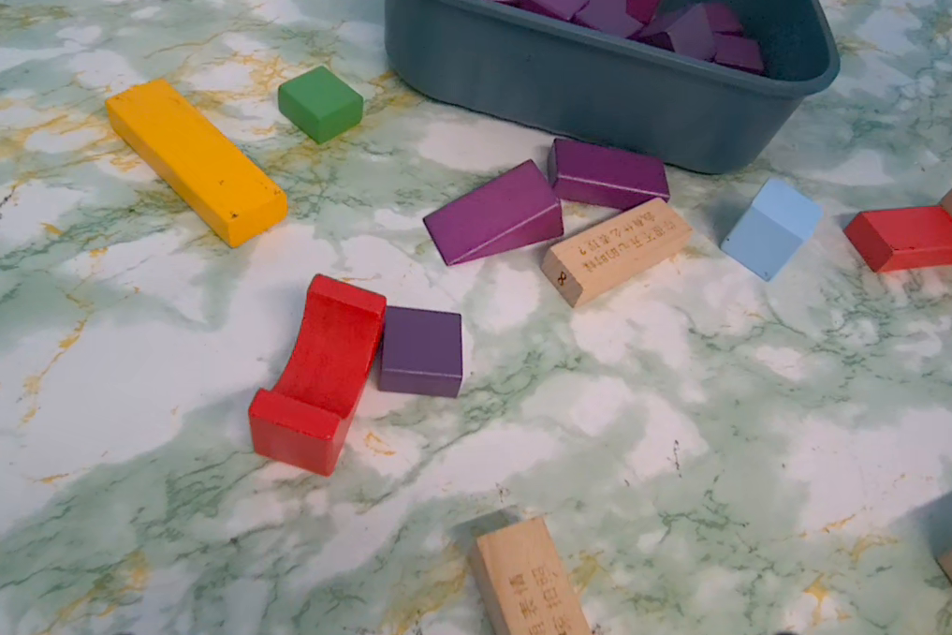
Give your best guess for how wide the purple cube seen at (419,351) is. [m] Approx. 0.030 meters.
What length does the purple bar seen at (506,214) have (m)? Approx. 0.059 meters.
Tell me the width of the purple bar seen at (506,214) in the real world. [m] Approx. 0.031 meters.
